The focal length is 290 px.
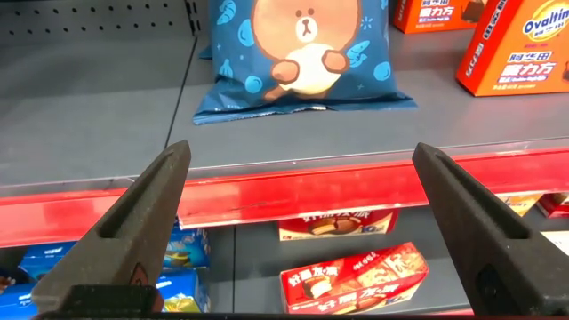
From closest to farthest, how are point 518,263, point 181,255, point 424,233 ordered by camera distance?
1. point 518,263
2. point 181,255
3. point 424,233

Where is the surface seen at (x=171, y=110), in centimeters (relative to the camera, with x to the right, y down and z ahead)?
(-11.6, -5.0, 29.7)

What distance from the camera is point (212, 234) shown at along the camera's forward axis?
678mm

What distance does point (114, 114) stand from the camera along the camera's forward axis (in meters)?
0.295

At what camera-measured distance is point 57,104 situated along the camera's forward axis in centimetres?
31.0

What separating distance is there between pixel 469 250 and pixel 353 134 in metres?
0.182

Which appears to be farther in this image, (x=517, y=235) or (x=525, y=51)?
(x=525, y=51)

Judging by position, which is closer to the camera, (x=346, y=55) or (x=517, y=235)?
(x=517, y=235)

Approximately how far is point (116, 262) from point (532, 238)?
0.106m

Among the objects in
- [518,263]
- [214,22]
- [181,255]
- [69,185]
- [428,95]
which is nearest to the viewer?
[518,263]

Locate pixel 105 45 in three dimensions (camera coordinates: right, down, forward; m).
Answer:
(-0.262, -0.167, 0.422)

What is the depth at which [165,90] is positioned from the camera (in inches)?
12.97

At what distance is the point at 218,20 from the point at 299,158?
0.482ft

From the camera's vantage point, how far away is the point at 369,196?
24.9cm

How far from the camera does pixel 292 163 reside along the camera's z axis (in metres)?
0.238

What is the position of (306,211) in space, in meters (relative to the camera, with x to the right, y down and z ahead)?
(0.019, 0.044, 0.249)

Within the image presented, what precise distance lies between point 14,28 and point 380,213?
2.316 feet

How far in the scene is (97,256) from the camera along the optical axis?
0.070 m

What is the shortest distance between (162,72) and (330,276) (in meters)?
0.408

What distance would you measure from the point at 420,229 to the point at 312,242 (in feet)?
0.845

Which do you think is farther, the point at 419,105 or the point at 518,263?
the point at 419,105

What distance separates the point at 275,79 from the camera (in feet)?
0.870

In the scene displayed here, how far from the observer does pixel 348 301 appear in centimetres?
48.8
